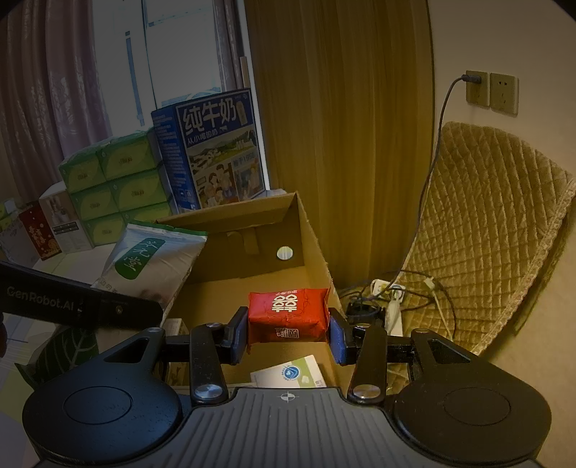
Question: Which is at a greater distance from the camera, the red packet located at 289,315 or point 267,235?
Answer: It would be point 267,235.

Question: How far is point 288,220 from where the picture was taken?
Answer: Roughly 380 millimetres from the viewpoint.

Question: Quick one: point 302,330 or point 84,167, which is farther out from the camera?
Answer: Point 84,167, I'd say.

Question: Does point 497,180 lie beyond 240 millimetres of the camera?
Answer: yes

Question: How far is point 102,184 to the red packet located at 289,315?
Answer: Just about 577 millimetres.

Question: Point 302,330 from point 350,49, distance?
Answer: Around 677 millimetres, point to point.

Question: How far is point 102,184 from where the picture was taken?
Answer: Roughly 489 millimetres.

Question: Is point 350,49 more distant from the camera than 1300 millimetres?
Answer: no

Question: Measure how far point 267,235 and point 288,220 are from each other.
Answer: 39 millimetres

